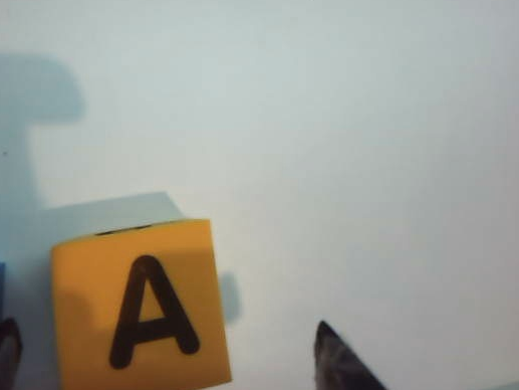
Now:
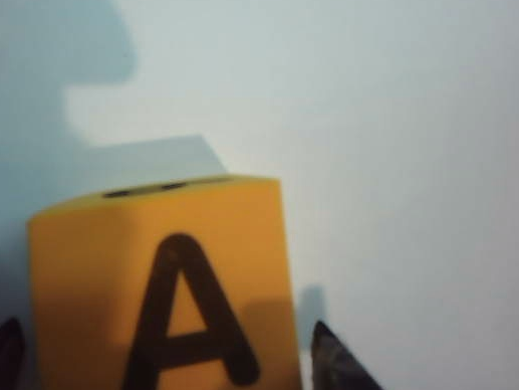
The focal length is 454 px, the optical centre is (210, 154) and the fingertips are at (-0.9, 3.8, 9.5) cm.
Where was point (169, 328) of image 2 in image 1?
[140, 316]
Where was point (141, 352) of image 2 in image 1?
[121, 331]
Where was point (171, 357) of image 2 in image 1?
[141, 335]
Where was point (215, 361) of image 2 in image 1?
[170, 337]
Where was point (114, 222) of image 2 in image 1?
[103, 249]
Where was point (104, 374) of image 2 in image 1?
[98, 347]
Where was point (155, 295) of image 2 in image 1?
[130, 294]
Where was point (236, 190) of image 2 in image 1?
[182, 227]
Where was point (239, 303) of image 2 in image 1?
[185, 299]
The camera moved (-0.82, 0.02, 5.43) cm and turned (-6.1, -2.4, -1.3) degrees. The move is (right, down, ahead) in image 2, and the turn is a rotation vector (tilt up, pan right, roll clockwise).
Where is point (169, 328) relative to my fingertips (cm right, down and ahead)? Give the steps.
Match in image 1: (140, 316)
Lens distortion: small
Without the rotation = (140, 316) rotated by (6.1, 2.4, 1.3) degrees = (158, 261)
Shift in y = 261 - 328 = -67 px
Pixels from centre = 261 - 154 = 107 px
Depth = (focal length * move down - pixels from centre * move ahead) / shift = (454 * 0.02 - 107 * 5.43) / (-67) = (9.08 - 581.01) / (-67) = -571.93 / (-67) = 8.5 cm
Right of the camera = (x - centre x) * depth / focal length = (169 - 210) * 8.5 / 454 = -0.8 cm
Down from the camera = (y - centre y) * depth / focal length = (328 - 154) * 8.5 / 454 = 3.3 cm
From the fingertips = (right, down, depth) - fingertips = (-0.8, 3.3, 8.5) - (-0.9, 3.8, 9.5) = (0.1, -0.5, -1.0) cm
Between the fingers? yes
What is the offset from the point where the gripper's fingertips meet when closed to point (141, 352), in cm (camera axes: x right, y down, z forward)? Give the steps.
Match in image 1: (121, 331)
Lens distortion: small
Without the rotation = (121, 331) rotated by (6.1, 2.4, 1.3) degrees = (140, 275)
Shift in y = 275 - 352 = -77 px
Pixels from centre = 275 - 154 = 121 px
Depth = (focal length * move down - pixels from centre * move ahead) / shift = (454 * 0.02 - 121 * 5.43) / (-77) = (9.08 - 657.03) / (-77) = -647.95 / (-77) = 8.4 cm
Right of the camera = (x - centre x) * depth / focal length = (141 - 210) * 8.4 / 454 = -1.3 cm
Down from the camera = (y - centre y) * depth / focal length = (352 - 154) * 8.4 / 454 = 3.7 cm
From the fingertips = (right, down, depth) - fingertips = (-1.3, 3.7, 8.4) - (-0.9, 3.8, 9.5) = (-0.4, -0.1, -1.1) cm
Between the fingers? yes
